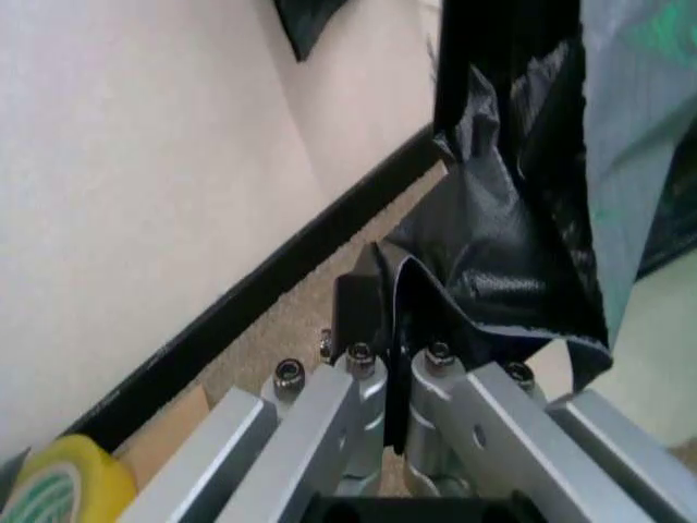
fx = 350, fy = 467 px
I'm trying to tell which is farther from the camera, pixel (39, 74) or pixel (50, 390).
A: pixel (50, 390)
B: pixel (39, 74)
A
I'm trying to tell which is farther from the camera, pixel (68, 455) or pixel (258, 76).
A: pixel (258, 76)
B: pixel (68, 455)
A
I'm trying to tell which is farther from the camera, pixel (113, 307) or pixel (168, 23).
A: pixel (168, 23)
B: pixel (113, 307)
B
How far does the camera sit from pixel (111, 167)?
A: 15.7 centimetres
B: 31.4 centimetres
B
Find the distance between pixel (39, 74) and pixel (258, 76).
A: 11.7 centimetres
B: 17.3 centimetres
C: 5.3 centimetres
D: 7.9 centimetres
B
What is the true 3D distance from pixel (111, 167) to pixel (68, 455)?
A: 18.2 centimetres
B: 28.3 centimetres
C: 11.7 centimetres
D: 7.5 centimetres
A
